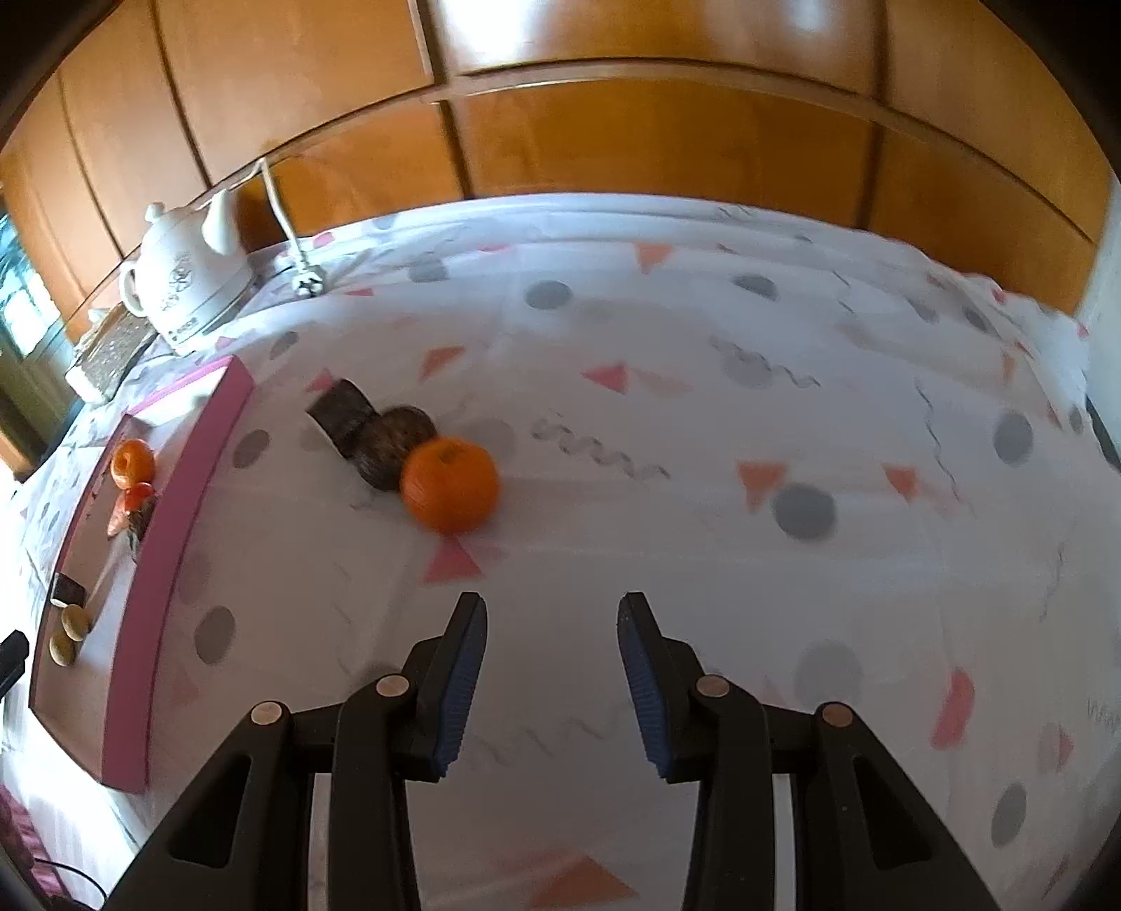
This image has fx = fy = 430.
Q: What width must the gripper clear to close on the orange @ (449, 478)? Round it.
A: 0.04 meters
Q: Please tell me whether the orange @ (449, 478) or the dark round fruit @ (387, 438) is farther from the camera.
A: The dark round fruit
